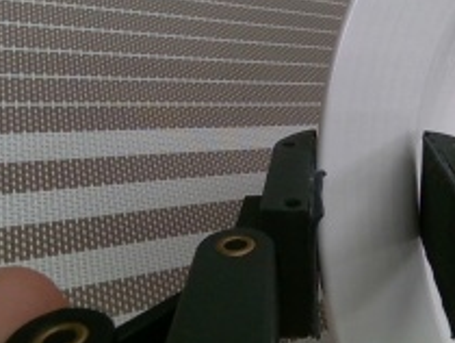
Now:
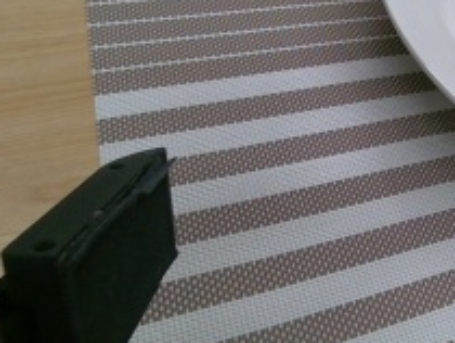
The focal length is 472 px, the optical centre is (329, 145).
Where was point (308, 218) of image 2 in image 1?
out of view
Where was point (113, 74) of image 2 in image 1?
out of view
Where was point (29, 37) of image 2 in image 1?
out of view
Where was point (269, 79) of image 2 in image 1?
[9, 142]
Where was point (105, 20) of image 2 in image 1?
out of view
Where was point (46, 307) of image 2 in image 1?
on the gripper
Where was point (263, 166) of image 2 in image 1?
out of view
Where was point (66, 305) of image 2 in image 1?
on the gripper
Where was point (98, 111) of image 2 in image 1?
out of view
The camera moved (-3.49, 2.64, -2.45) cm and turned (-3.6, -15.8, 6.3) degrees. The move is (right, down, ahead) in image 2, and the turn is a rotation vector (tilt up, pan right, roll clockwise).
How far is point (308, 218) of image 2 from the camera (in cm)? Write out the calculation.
Match in image 1: out of view, so can't triangulate
Depth: about 17.5 cm
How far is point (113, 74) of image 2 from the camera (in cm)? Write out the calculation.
Match in image 1: out of view, so can't triangulate
Depth: about 19.0 cm
